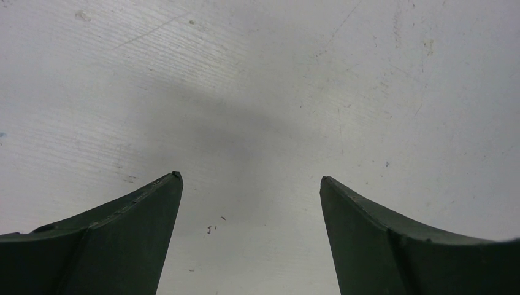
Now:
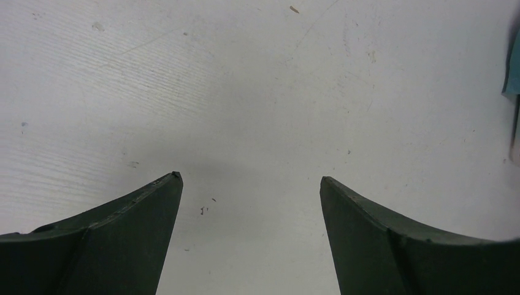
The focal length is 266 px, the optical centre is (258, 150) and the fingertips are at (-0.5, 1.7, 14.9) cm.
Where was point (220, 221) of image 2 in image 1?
[230, 240]
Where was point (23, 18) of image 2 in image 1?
out of view
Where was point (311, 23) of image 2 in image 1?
[354, 4]
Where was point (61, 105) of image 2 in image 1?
[43, 112]
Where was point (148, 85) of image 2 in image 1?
[145, 87]
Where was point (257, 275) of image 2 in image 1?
out of view
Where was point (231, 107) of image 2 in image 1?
[246, 113]
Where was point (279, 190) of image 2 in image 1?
[299, 208]
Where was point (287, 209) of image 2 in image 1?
[307, 228]
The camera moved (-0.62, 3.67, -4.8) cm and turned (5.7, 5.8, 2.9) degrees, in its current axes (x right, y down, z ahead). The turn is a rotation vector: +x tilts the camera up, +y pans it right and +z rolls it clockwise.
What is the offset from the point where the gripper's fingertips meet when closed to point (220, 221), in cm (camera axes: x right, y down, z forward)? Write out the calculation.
Match in image 1: (230, 240)
Lens distortion: small
Corrected for the turn = (230, 240) rotated by (-5.7, -5.8, -2.9) degrees = (206, 274)
Shift in y = 274 - 221 = 53 px
Pixels from centre = 274 - 150 = 124 px
Depth = (focal length · move down - pixels from centre · move ahead) / shift = (266 · 3.67 - 124 · (-4.8)) / 53 = (976.22 - (-595.2)) / 53 = 1571.42 / 53 = 29.6 cm
Right of the camera = (x - centre x) · depth / focal length = (220 - 258) · 29.6 / 266 = -4.2 cm
Down from the camera = (y - centre y) · depth / focal length = (221 - 150) · 29.6 / 266 = 7.9 cm
Offset = (right, down, depth) - fingertips = (-4.2, 7.9, 29.6) - (-0.5, 1.7, 14.9) = (-3.7, 6.2, 14.7) cm
Would closing now pinch that exact spot? no
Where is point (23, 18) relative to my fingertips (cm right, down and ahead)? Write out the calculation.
Match in image 1: out of view, so can't triangulate
Estimated depth ≈ 20.2 cm
Right of the camera ≈ -18.1 cm
Down from the camera ≈ -10.2 cm
Offset = (right, down, depth) - fingertips = (-18.1, -10.2, 20.2) - (-0.5, 1.7, 14.9) = (-17.6, -11.9, 5.3) cm
Would closing now pinch that exact spot? no
